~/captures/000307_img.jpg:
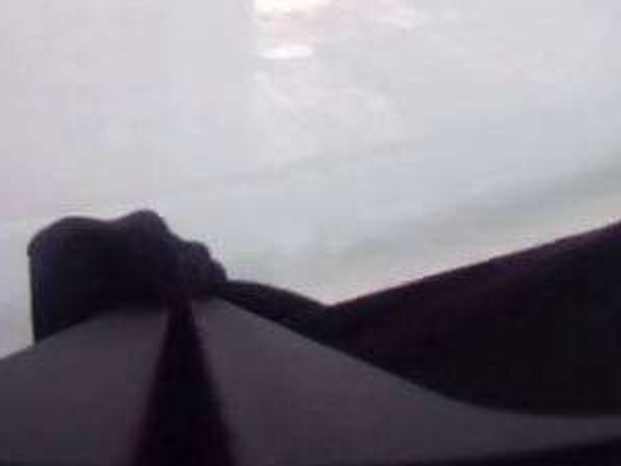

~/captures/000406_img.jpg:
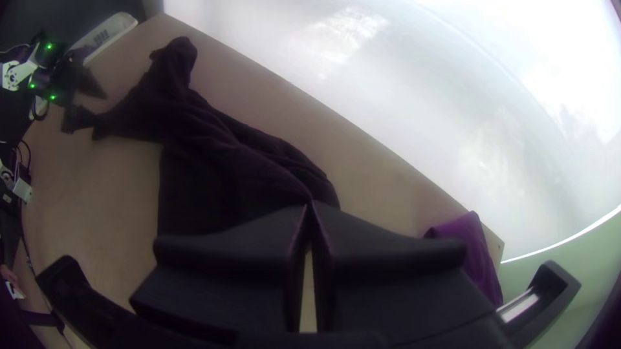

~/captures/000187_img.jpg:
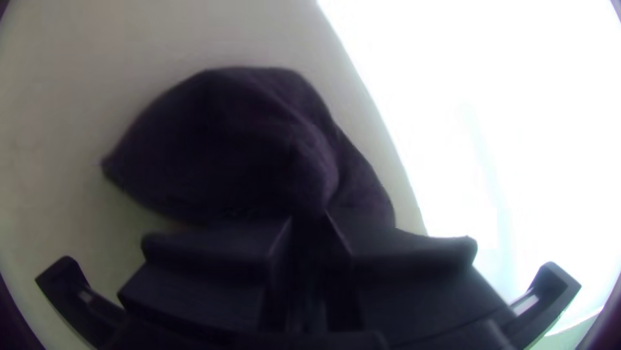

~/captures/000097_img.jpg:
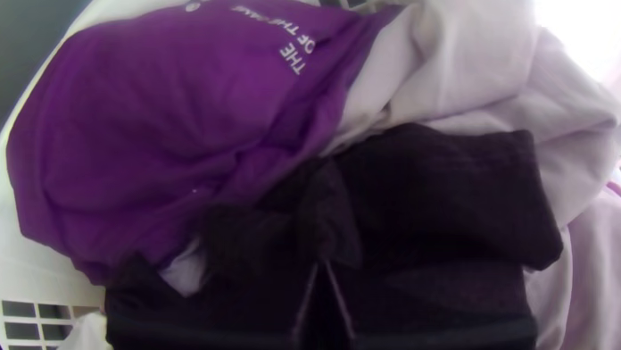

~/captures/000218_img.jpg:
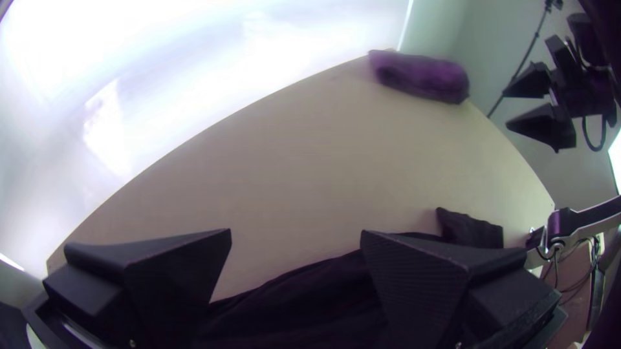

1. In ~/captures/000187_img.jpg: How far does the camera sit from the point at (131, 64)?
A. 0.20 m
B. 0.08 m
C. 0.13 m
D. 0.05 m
C. 0.13 m
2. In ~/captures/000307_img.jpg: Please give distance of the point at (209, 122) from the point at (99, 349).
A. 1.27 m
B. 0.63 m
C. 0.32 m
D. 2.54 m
B. 0.63 m
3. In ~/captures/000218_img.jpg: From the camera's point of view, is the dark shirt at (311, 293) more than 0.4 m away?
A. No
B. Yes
A. No
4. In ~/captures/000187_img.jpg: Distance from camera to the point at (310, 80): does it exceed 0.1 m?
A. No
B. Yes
B. Yes
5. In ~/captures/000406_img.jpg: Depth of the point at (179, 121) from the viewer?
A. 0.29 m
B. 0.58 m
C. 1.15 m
A. 0.29 m
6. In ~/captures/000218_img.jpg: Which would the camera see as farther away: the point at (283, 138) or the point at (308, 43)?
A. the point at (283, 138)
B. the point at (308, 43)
B. the point at (308, 43)
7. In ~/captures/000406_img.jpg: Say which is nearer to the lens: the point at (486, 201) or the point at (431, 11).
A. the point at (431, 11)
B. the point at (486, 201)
A. the point at (431, 11)
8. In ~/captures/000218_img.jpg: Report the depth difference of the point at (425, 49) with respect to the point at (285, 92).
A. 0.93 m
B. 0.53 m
B. 0.53 m
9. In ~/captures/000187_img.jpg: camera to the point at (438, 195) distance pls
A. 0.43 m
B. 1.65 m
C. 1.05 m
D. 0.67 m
A. 0.43 m
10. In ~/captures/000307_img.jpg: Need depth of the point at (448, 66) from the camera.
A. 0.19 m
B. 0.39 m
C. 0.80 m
C. 0.80 m
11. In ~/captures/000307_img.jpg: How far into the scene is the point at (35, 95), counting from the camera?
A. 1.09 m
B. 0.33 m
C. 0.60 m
C. 0.60 m
